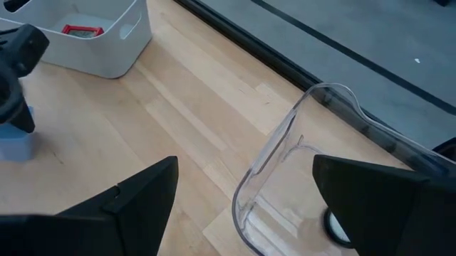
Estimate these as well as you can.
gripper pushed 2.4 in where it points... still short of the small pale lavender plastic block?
yep
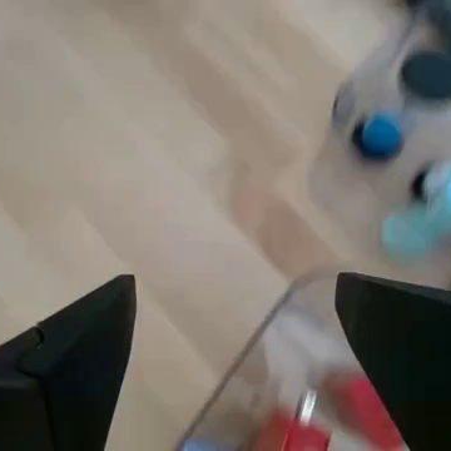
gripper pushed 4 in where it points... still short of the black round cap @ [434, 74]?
yep
